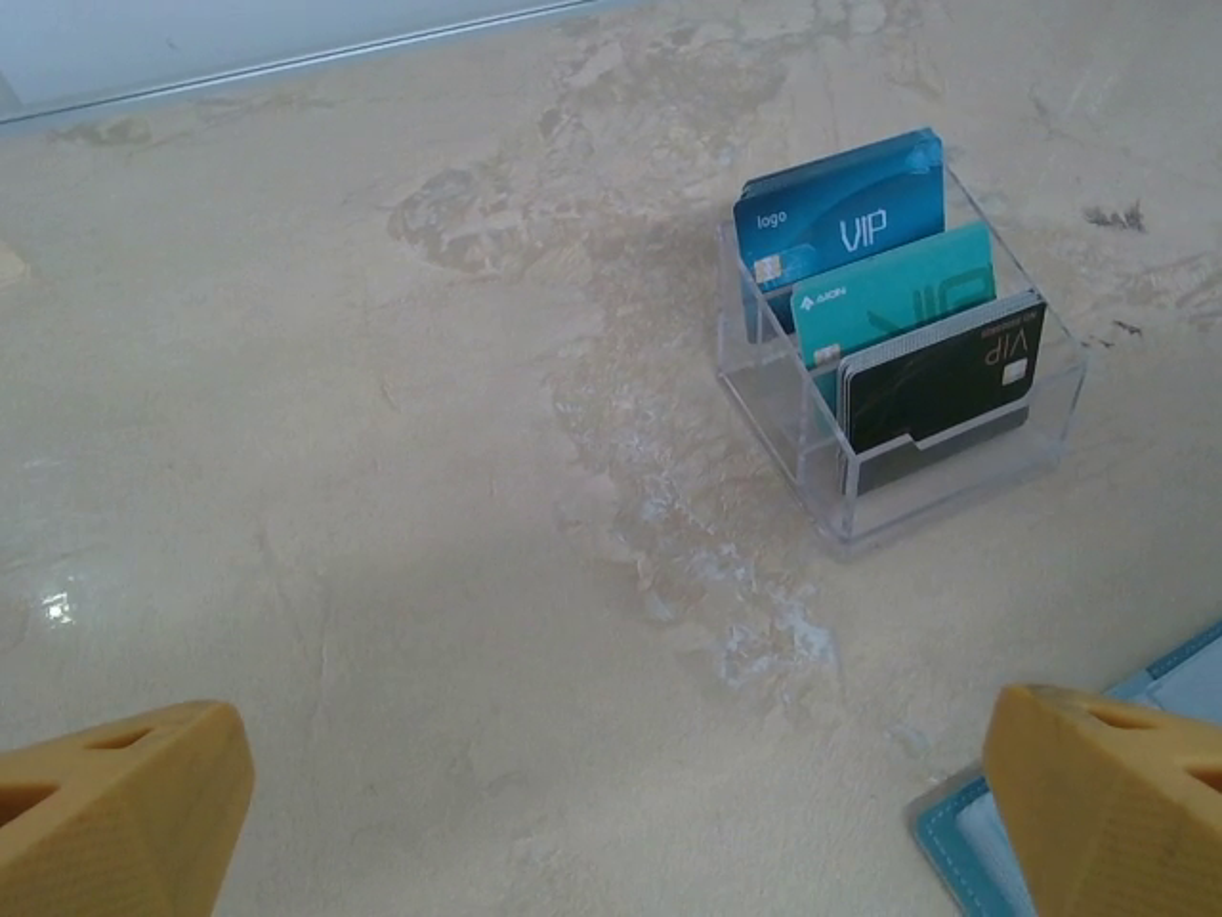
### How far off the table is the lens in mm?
254

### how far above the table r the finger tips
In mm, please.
156

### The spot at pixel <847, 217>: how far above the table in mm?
62

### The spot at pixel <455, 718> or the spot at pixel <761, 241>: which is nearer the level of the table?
spot at pixel <455, 718>

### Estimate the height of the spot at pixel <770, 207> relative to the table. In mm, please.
72

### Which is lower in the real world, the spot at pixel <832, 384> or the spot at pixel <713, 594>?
spot at pixel <713, 594>

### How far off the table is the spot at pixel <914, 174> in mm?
68

